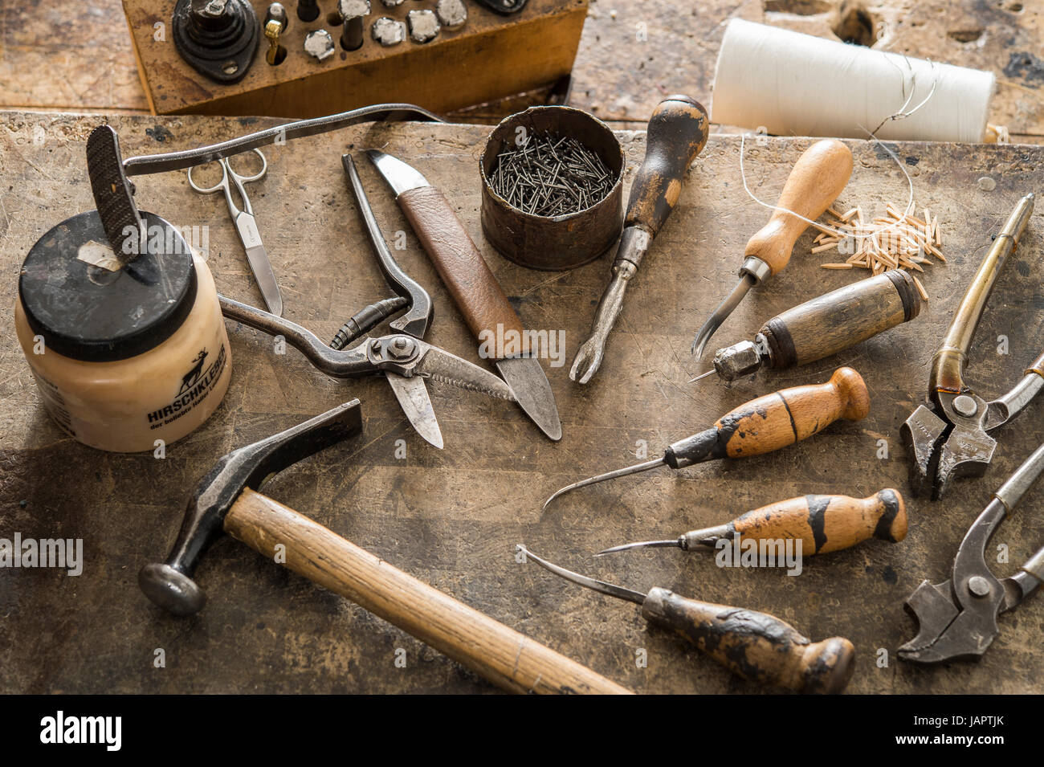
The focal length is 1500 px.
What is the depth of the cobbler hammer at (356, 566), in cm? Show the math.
Edges: (137, 578), (631, 692)
Real span parallel to the image plane ≈ 24.4 cm
Span in the image = √((631 - 137)² + (692 - 578)²) = 507 px
Distance = focal length · real span / span in the image = 1500 · 24.4 / 507 = 72.2 cm
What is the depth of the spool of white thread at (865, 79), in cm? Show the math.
Edges: (715, 68), (987, 125)
Real span parallel to the image plane ≈ 17.7 cm
Span in the image = √((987 - 715)² + (125 - 68)²) = 278 px
Distance = focal length · real span / span in the image = 1500 · 17.7 / 278 = 95.5 cm
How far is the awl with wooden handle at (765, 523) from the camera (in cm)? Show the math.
Edges: (600, 552), (907, 529)
Real span parallel to the image plane ≈ 15.2 cm
Span in the image = √((907 - 600)² + (552 - 529)²) = 308 px
Distance = focal length · real span / span in the image = 1500 · 15.2 / 308 = 74.0 cm
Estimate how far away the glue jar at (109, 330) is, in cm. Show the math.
Edges: (140, 213), (140, 452)
Real span parallel to the image plane ≈ 11.7 cm
Span in the image = 452 - 213 = 239 px
Distance = focal length · real span / span in the image = 1500 · 11.7 / 239 = 73.4 cm
